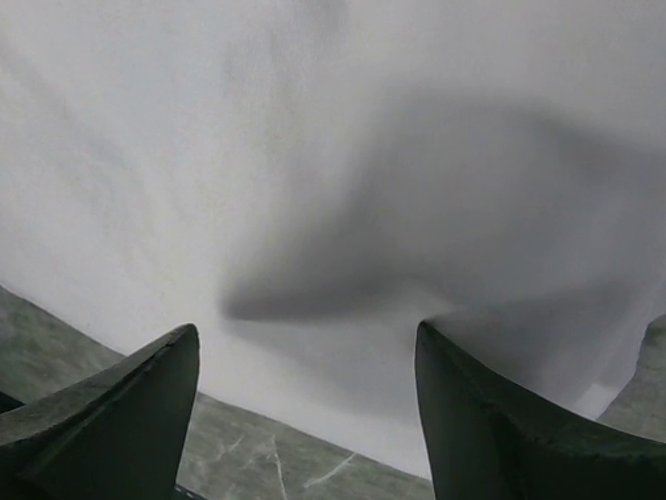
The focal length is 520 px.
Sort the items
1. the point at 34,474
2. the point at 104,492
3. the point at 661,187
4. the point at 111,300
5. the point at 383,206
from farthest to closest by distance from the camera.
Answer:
the point at 111,300 > the point at 383,206 > the point at 661,187 > the point at 104,492 > the point at 34,474

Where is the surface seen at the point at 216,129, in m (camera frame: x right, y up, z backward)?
(-0.033, 0.034, -0.147)

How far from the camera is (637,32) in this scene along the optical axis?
0.096 m

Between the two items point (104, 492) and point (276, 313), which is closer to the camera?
point (104, 492)

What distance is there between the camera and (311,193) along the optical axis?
143 millimetres

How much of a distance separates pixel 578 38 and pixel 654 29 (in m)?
0.012

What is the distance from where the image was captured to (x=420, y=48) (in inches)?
4.49

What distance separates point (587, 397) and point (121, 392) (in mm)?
119

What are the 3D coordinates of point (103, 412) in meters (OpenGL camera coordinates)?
(-0.038, -0.027, -0.084)

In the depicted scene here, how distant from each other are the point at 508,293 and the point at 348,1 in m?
0.078

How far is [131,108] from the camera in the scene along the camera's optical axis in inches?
6.25

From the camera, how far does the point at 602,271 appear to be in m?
0.121

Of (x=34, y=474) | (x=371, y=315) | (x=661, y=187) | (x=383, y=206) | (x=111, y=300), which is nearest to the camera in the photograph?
(x=34, y=474)

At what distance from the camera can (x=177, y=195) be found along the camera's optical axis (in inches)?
6.60

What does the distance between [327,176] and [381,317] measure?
0.149ft

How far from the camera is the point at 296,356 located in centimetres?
18.0

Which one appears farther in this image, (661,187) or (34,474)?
(661,187)

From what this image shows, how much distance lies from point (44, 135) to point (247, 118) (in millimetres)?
86

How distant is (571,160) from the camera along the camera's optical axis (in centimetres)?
11.1

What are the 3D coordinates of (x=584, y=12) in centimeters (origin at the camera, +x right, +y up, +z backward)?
(4.6, 4.4, -9.7)

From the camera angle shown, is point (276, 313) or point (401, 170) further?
point (276, 313)

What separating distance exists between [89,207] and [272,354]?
8.6cm

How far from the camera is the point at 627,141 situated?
4.15 inches
